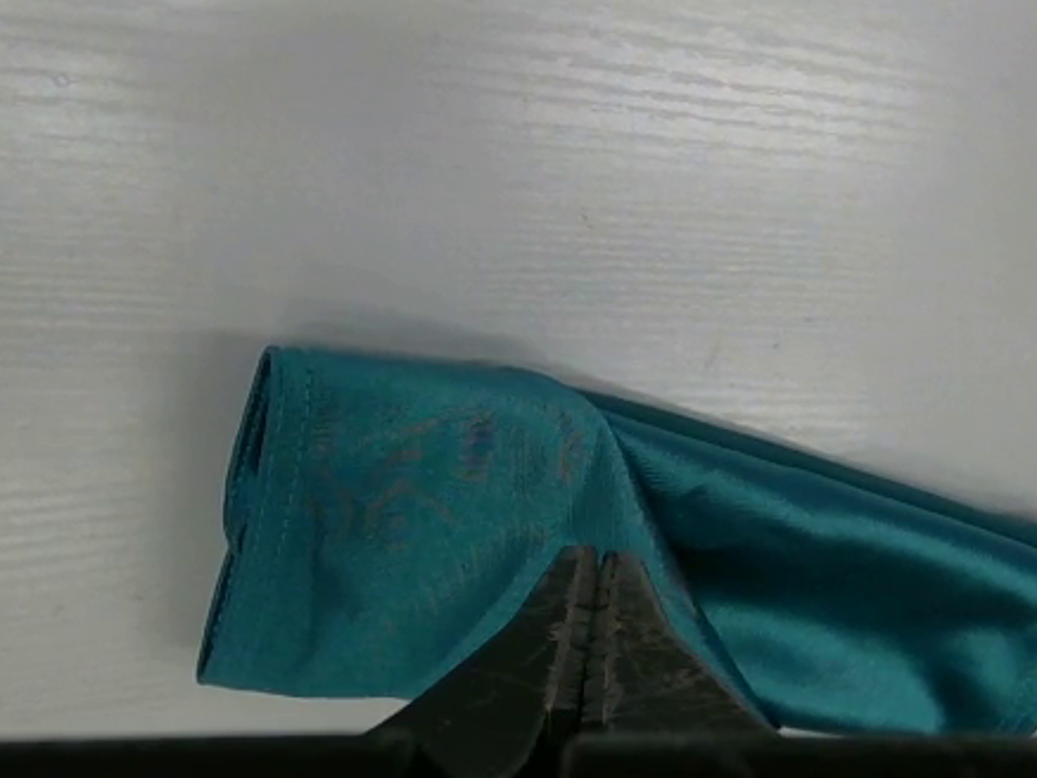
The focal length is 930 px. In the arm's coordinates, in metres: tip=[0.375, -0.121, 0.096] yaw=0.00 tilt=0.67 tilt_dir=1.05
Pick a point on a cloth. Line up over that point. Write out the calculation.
Cloth: at (402, 492)
Spot straight below the gripper: (514, 462)
Gap right in the image ≈ -0.024 m
Gap up in the image ≈ -0.004 m
Image right, in the arm's axes = (cos(yaw), sin(yaw)) = (cos(0.00), sin(0.00)) = (1.000, 0.000)
Image up, in the arm's axes = (-sin(yaw), cos(yaw)) = (0.000, 1.000)
Move = gap right × image right + gap up × image up = -0.024 × (1.000, 0.000) + (-0.004) × (0.000, 1.000) = (-0.024, -0.004) m
Target = tip + move = (0.375, -0.121) + (-0.024, -0.004) = (0.351, -0.125) m
Distance to move = √((-0.024)² + (-0.004)²) = 0.024 m
Lined up already (within 0.02 m)? 0.024 ≥ 0.02, so no
